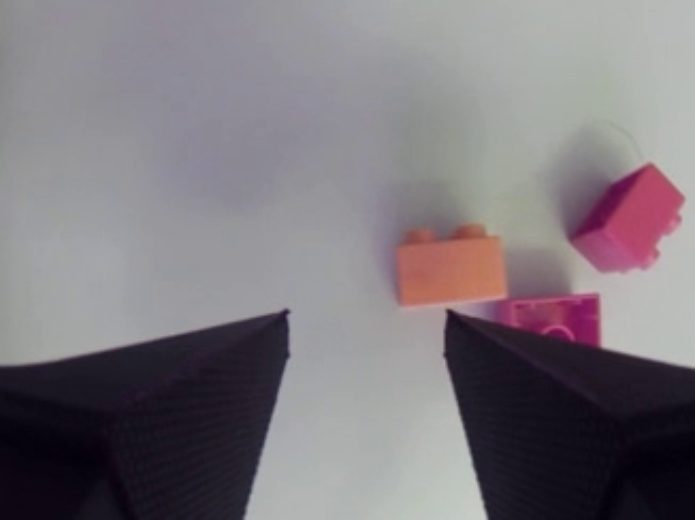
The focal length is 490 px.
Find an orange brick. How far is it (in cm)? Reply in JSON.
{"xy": [450, 271], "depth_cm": 13.9}
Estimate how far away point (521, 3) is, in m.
0.194
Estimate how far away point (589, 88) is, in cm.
18.4
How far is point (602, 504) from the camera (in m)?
0.049
